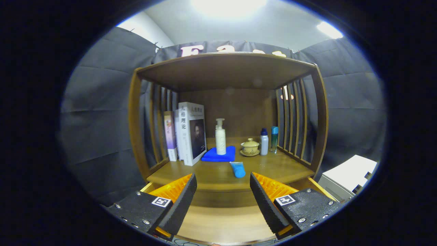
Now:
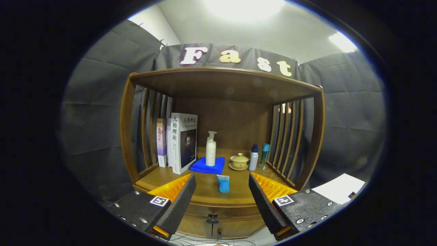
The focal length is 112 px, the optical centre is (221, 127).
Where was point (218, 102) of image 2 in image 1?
[221, 92]
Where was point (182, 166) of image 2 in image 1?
[194, 157]
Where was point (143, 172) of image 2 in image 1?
[154, 167]
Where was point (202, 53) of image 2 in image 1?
[199, 51]
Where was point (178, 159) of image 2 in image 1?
[189, 149]
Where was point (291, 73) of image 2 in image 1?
hidden
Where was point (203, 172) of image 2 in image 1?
[216, 161]
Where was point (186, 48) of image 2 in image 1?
[182, 48]
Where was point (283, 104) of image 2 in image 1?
[284, 87]
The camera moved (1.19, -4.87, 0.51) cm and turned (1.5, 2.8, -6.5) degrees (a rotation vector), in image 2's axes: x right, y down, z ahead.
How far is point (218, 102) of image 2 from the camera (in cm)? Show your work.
Same point in image 1: (221, 92)
Lens distortion: too large to triangulate
Depth ≈ 55.5 cm
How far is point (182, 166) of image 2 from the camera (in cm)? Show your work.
Same point in image 1: (194, 157)
Lens distortion: too large to triangulate
Depth ≈ 39.4 cm
